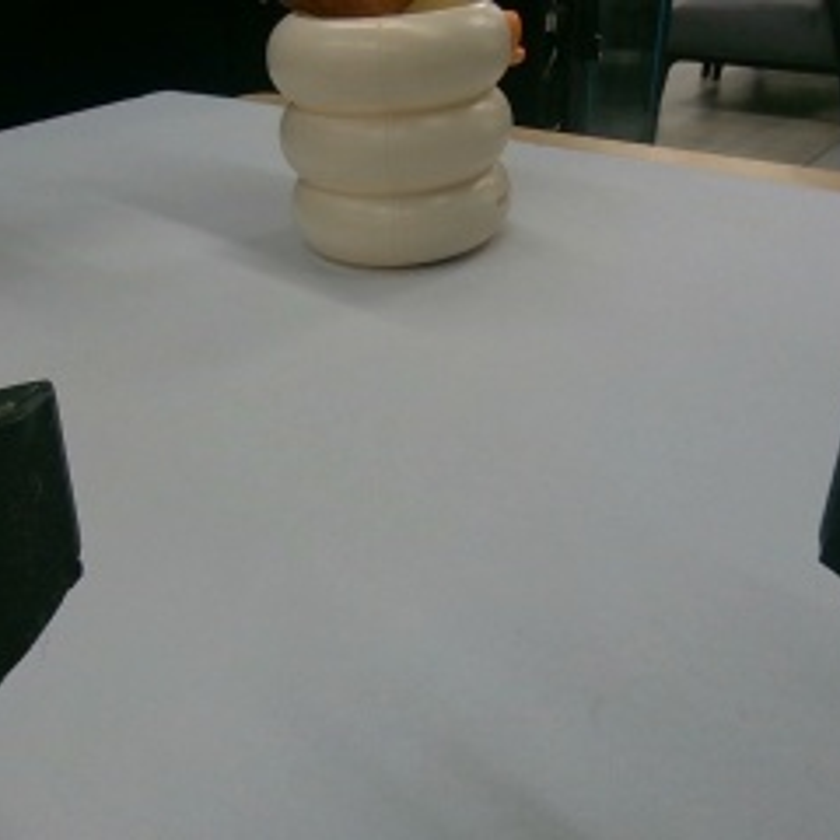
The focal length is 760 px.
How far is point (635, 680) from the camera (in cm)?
15.7
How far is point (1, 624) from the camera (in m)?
0.074
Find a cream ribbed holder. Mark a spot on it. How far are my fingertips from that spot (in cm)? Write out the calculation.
Where the fingertips would meet: at (454, 463), depth ≈ 11.2 cm
Cream ribbed holder: at (397, 138), depth ≈ 30.3 cm
Forward = object depth - fingertip depth = 30.3 - 11.2 = 19.1 cm
Right of the fingertips ≈ -0.8 cm
Down from the fingertips ≈ -11.8 cm
Straight-line distance = √(forward² + right² + down²) = √(19.1² + (-0.8)² + (-11.8)²) = 22.5 cm
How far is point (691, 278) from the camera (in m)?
0.310
